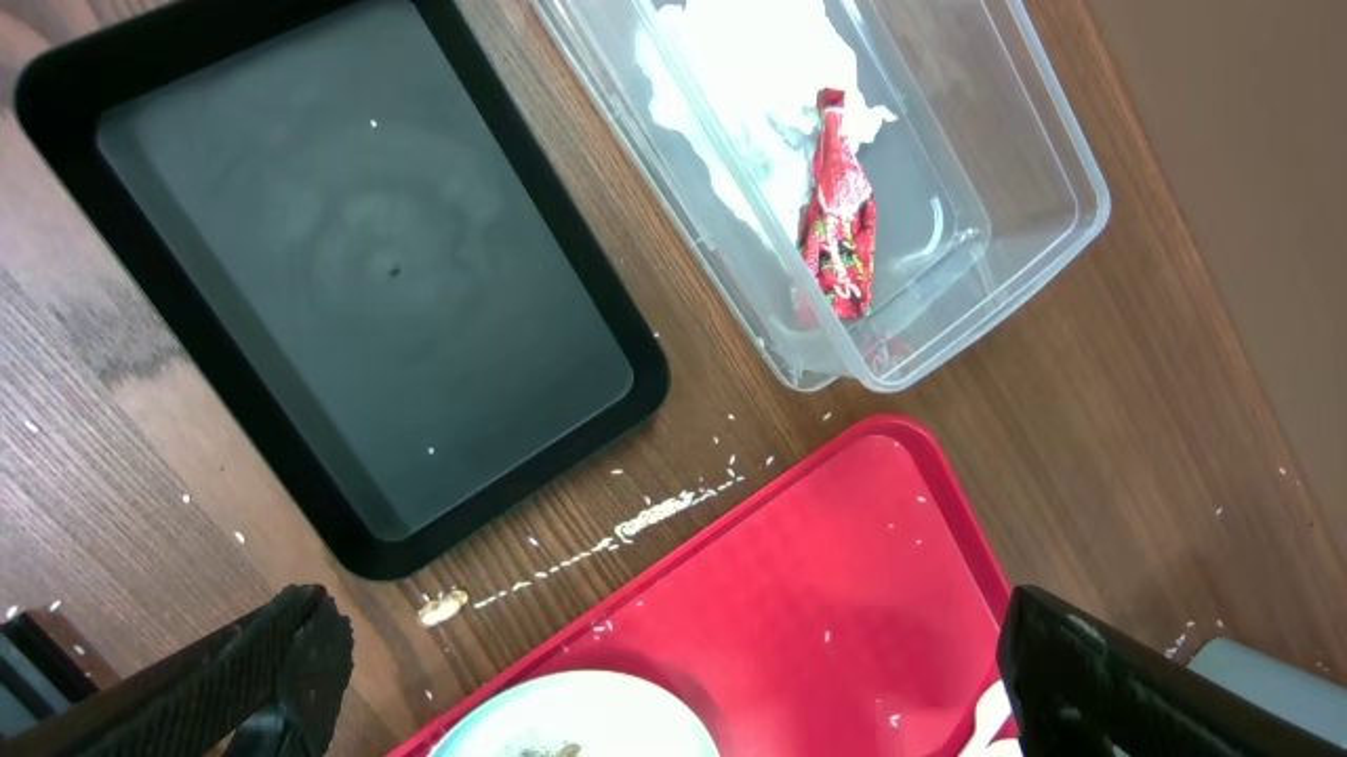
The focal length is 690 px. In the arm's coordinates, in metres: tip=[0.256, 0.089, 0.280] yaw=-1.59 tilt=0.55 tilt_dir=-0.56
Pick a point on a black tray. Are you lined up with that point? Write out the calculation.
Black tray: at (358, 251)
Where the gripper would land: (511, 442)
Offset right in the image ≈ -0.079 m
Offset up in the image ≈ 0.101 m
Image right, in the arm's axes = (cos(yaw), sin(yaw)) = (cos(-1.59), sin(-1.59)) = (-0.019, -1.000)
Image up, in the arm's axes = (-sin(yaw), cos(yaw)) = (1.000, -0.019)
Move = offset right × image right + offset up × image up = -0.079 × (-0.019, -1.000) + 0.101 × (1.000, -0.019) = (0.103, 0.077) m
Goal = tip + move = (0.256, 0.089) + (0.103, 0.077) = (0.359, 0.166) m
Distance to move = √(0.103² + 0.077²) = 0.129 m
Lined up (within 0.02 m)? 0.129 ≥ 0.02, so no
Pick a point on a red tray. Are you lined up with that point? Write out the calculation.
Red tray: at (811, 621)
Where the gripper would land: (511, 442)
Offset right in the image ≈ 0.185 m
Offset up in the image ≈ -0.116 m
Image right, in the arm's axes = (cos(yaw), sin(yaw)) = (cos(-1.59), sin(-1.59)) = (-0.019, -1.000)
Image up, in the arm's axes = (-sin(yaw), cos(yaw)) = (1.000, -0.019)
Move = offset right × image right + offset up × image up = 0.185 × (-0.019, -1.000) + (-0.116) × (1.000, -0.019) = (-0.120, -0.183) m
Goal = tip + move = (0.256, 0.089) + (-0.120, -0.183) = (0.136, -0.094) m
Distance to move = √((-0.120)² + (-0.183)²) = 0.219 m
Lined up (within 0.02 m)? 0.219 ≥ 0.02, so no
